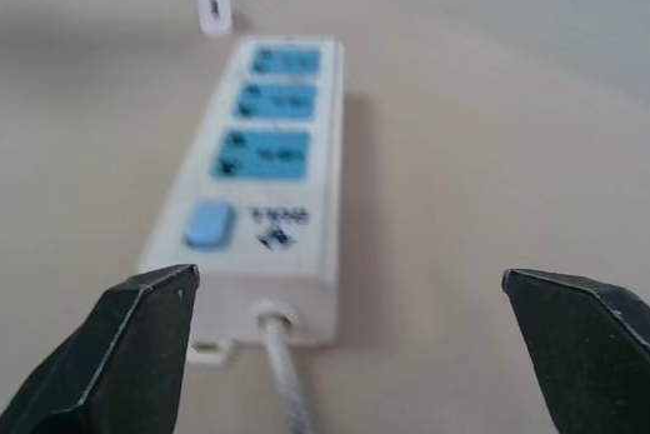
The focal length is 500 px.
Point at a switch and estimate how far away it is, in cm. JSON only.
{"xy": [211, 218], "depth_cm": 15.9}
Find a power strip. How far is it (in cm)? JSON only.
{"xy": [250, 214], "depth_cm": 16.4}
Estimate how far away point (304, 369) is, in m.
0.162
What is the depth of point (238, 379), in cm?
15.8
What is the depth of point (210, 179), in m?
0.177
